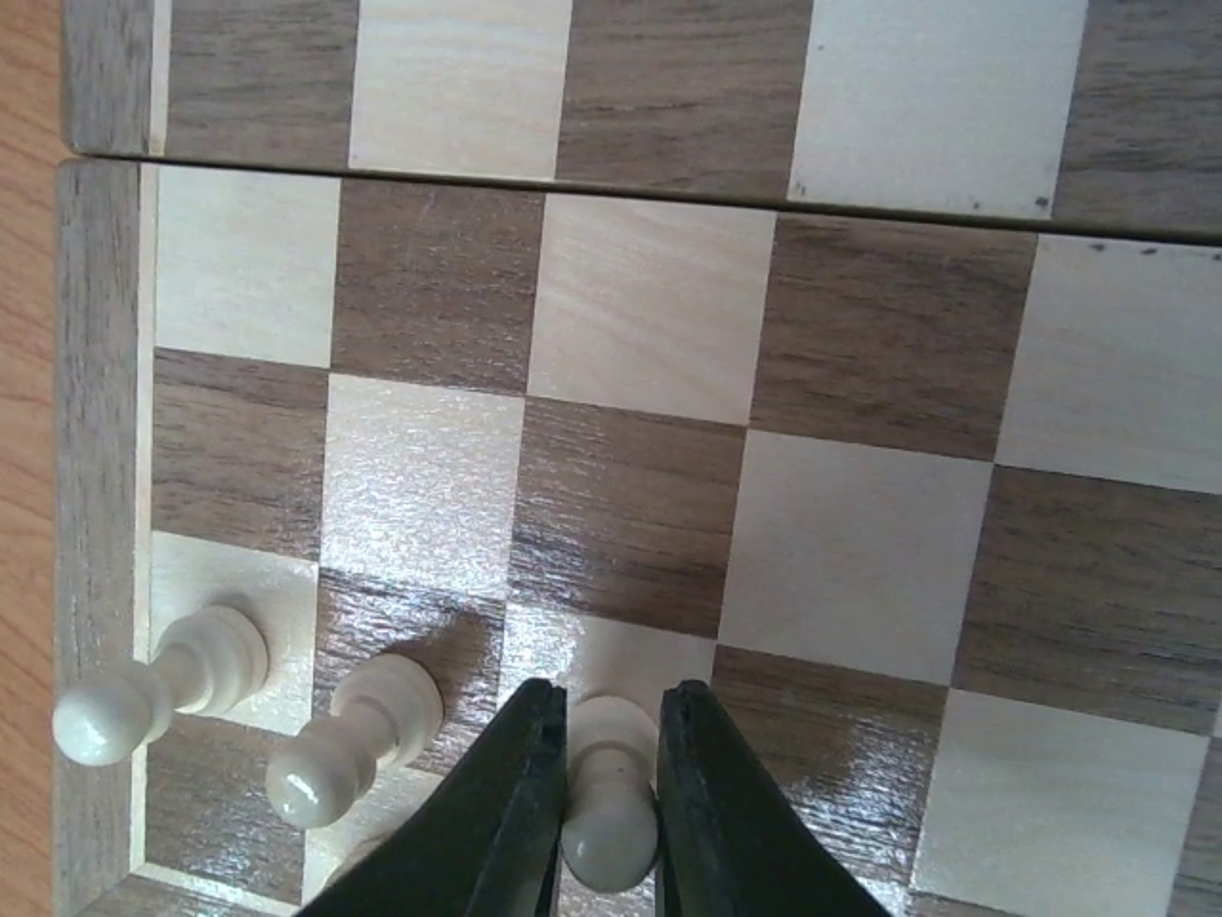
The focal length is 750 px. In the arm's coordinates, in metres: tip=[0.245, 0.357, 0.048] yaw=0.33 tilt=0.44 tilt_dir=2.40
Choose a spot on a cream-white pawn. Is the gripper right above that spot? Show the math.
Cream-white pawn: at (611, 824)
Spot straight below the gripper: (621, 709)
Error right in the picture ~ 0.002 m
Error up in the picture ~ -0.006 m
Picture right, in the arm's axes = (cos(yaw), sin(yaw)) = (cos(0.33), sin(0.33)) = (0.946, 0.324)
Picture up, in the arm's axes = (-sin(yaw), cos(yaw)) = (-0.324, 0.946)
Move = error right * picture right + error up * picture up = 0.002 * (0.946, 0.324) + (-0.006) * (-0.324, 0.946) = (0.004, -0.005) m
Goal = tip + move = (0.245, 0.357) + (0.004, -0.005) = (0.249, 0.352) m
Distance to move = sqrt(0.004**2 + (-0.005)**2) = 0.006 m
Lined up (within 0.02 m)? 0.006 < 0.02, so yes
